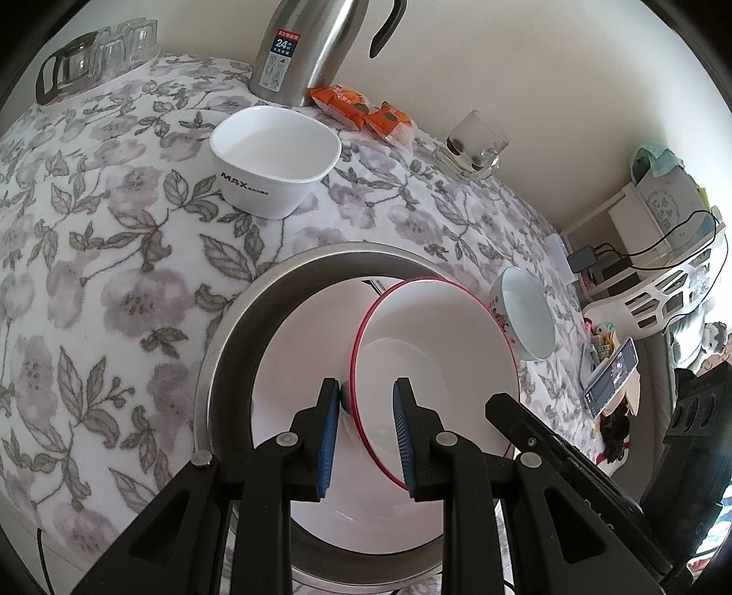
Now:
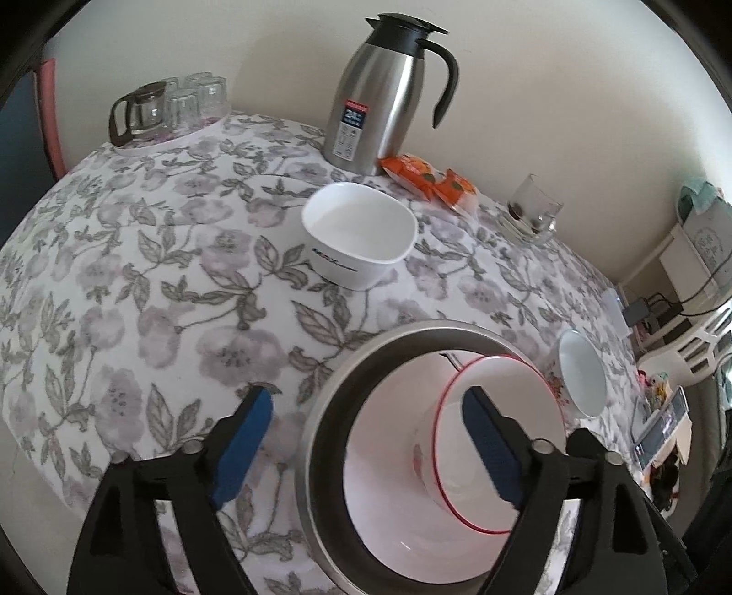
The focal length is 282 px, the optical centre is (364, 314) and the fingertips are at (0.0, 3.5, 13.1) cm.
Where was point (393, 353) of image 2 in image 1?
[304, 282]
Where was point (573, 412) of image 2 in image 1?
[521, 353]
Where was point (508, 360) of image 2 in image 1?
[442, 284]
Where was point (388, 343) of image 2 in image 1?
[297, 269]
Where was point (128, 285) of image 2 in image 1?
[39, 243]
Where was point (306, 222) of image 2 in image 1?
[216, 146]
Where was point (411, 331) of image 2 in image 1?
[325, 255]
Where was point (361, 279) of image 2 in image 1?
[275, 206]
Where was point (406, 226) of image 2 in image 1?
[327, 147]
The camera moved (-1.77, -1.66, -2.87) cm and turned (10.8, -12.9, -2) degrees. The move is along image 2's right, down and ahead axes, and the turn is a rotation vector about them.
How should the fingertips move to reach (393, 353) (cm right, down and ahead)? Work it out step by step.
Match in image 1: (304, 282)
Lens distortion: small
With the camera's turn undone = (304, 282) rotated by (-10.8, 12.9, 2) degrees = (369, 335)
Shift in x = 369 - 393 = -24 px
Pixels from centre = 369 - 364 = 5 px
Depth = (focal length * move right - pixels from centre * move ahead) / shift = (282 * (-1.77) - 5 * (-2.87)) / (-24) = (-499.14 - (-14.35)) / (-24) = -484.79 / (-24) = 20.2 cm
Right of the camera = (x - centre x) * depth / focal length = (393 - 364) * 20.2 / 282 = 2.1 cm
Down from the camera = (y - centre y) * depth / focal length = (353 - 314) * 20.2 / 282 = 2.8 cm
Offset = (right, down, depth) - fingertips = (2.1, 2.8, 20.2) - (0.0, 3.5, 13.1) = (2.1, -0.7, 7.1) cm
Between the fingers? no
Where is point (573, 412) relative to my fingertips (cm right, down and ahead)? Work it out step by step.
Match in image 1: (521, 353)
Lens distortion: too large to triangulate
Depth ~ 23.4 cm
Right of the camera ~ 23.2 cm
Down from the camera ~ 10.8 cm
Offset = (right, down, depth) - fingertips = (23.2, 10.8, 23.4) - (0.0, 3.5, 13.1) = (23.2, 7.3, 10.3) cm
Between the fingers? no
